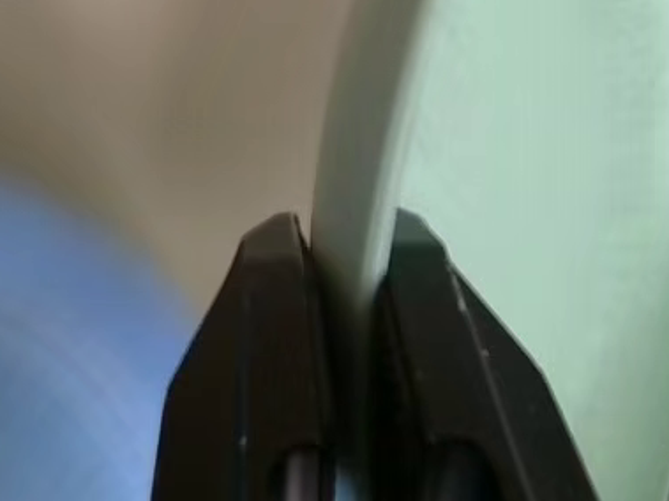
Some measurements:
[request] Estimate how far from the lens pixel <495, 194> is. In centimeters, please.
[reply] 14.0
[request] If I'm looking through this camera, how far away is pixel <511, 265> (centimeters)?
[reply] 15.1
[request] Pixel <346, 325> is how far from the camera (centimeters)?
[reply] 7.5
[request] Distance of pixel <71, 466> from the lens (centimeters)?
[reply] 15.8
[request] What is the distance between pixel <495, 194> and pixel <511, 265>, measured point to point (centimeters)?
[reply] 1.8
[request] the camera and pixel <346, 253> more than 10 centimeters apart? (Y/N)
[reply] N
